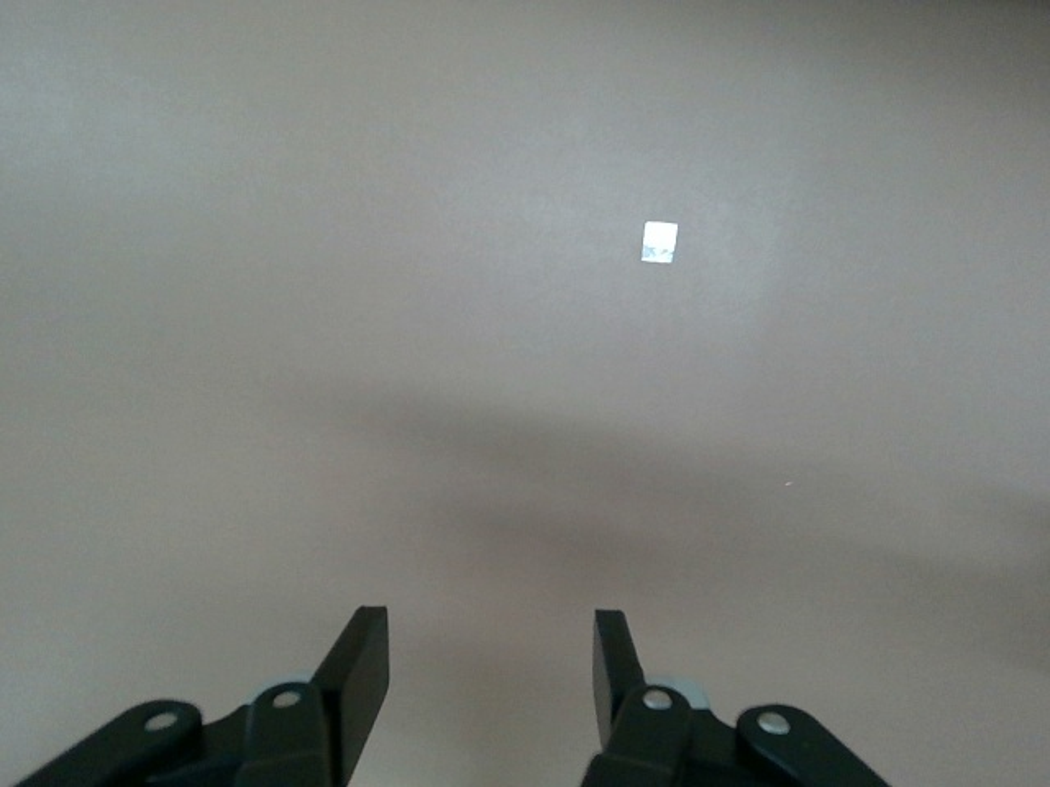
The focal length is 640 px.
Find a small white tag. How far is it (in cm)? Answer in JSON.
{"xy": [658, 245], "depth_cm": 50.1}
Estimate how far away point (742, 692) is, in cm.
55.7
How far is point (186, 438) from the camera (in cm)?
57.6
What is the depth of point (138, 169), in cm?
53.6
